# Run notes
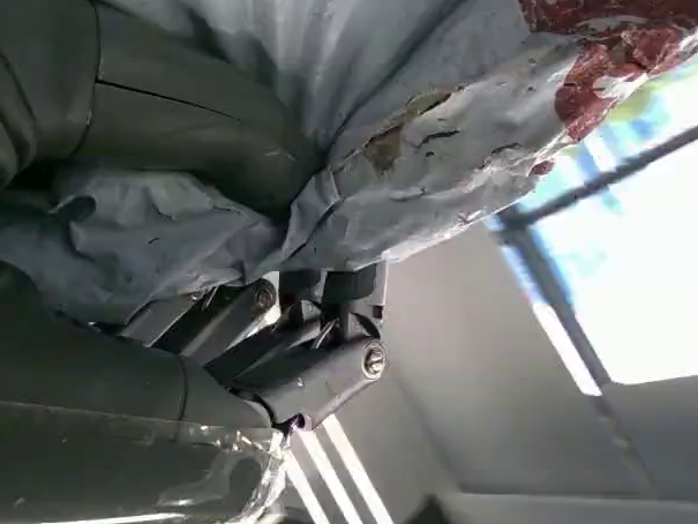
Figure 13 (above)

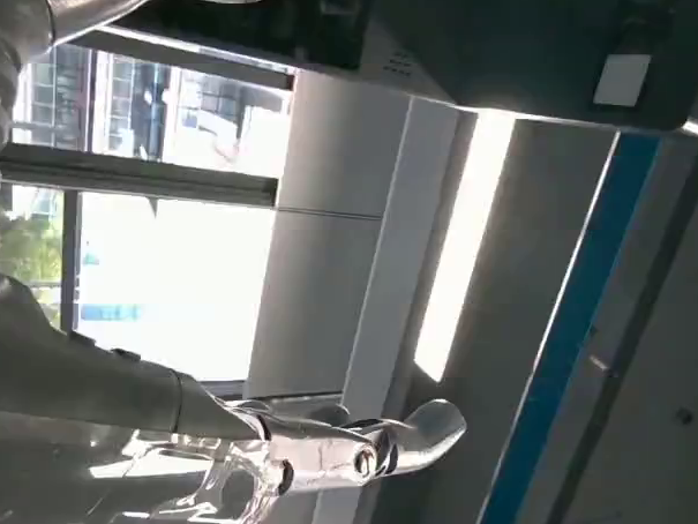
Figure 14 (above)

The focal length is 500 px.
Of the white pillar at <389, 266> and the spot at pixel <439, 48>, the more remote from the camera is the white pillar at <389, 266>.
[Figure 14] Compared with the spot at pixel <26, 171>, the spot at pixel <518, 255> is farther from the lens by 0.5 meters.
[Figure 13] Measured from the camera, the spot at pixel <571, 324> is 3.1 meters away.
